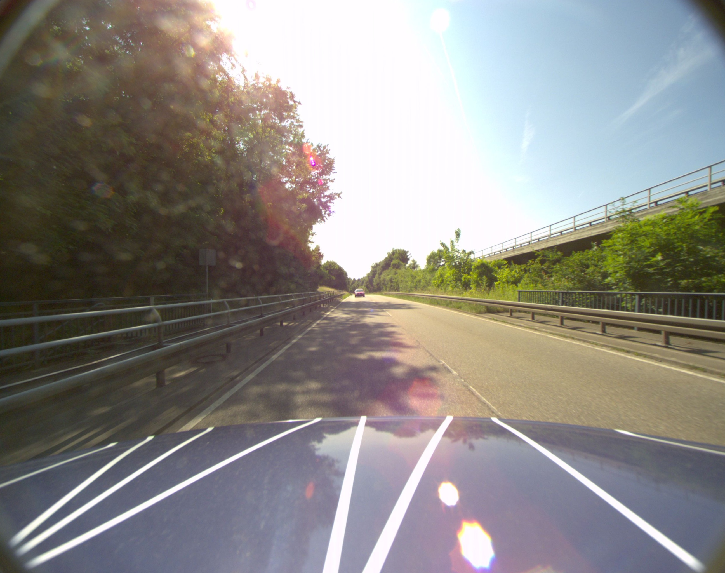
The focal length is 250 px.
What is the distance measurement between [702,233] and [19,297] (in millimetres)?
20416

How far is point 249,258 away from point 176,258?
5.66 m

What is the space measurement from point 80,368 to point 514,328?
446 inches

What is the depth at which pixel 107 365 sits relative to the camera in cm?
528

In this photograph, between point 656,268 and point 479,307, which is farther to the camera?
point 479,307

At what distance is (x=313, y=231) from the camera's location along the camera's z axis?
127ft

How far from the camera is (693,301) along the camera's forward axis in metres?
6.55

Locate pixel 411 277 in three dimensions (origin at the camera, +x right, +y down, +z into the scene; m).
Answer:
(7.29, -1.91, 39.53)

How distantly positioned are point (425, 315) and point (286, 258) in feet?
42.1

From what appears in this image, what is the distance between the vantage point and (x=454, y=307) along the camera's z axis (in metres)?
14.9

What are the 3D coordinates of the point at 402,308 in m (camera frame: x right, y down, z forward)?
(2.57, 1.31, 17.10)

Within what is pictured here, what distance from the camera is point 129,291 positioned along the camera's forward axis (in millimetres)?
13206

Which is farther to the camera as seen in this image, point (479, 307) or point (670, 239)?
point (479, 307)

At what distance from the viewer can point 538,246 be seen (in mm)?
21464

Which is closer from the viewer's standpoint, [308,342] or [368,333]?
[308,342]

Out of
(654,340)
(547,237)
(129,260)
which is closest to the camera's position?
(654,340)

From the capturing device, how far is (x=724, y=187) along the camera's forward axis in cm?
1024

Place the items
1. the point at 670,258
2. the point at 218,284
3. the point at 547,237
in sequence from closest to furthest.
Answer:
the point at 670,258 < the point at 218,284 < the point at 547,237

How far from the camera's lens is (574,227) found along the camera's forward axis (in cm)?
1789

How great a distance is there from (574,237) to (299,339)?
1995 cm

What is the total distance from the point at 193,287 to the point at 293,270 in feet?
26.2

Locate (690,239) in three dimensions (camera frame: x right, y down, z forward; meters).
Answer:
(8.58, -1.31, 6.70)

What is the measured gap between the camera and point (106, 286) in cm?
1075
